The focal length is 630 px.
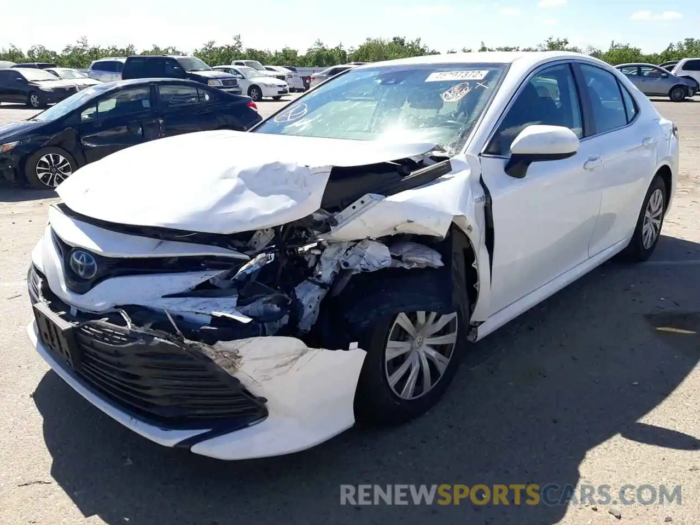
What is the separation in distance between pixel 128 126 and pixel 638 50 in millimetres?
47528

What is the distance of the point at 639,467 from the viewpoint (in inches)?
110

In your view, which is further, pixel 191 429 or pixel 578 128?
pixel 578 128

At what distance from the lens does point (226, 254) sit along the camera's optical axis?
2.56 m

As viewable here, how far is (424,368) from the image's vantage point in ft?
10.0

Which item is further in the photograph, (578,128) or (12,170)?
(12,170)

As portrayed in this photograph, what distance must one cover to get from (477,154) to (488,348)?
1303 mm

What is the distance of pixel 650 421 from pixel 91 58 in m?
54.3

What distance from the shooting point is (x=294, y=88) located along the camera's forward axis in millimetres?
34250

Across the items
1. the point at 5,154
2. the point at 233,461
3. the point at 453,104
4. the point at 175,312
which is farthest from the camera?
the point at 5,154

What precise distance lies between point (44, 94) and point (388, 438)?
23.4 metres

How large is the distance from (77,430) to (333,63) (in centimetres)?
5257

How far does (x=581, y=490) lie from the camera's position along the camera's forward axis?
8.73 ft

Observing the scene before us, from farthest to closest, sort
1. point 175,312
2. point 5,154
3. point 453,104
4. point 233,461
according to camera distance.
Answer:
1. point 5,154
2. point 453,104
3. point 233,461
4. point 175,312

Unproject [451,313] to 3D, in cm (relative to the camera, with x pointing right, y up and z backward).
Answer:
(48, -24, -296)

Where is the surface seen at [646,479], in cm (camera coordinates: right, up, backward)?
(129, -94, -272)

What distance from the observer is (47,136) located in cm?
866

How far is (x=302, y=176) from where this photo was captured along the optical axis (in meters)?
2.73

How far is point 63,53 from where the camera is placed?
50719mm

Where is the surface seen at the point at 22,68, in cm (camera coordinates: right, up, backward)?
(-1343, 797, -2573)

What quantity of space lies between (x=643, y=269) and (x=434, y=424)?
10.3 feet

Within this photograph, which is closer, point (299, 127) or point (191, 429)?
point (191, 429)

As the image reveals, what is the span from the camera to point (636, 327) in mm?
4277
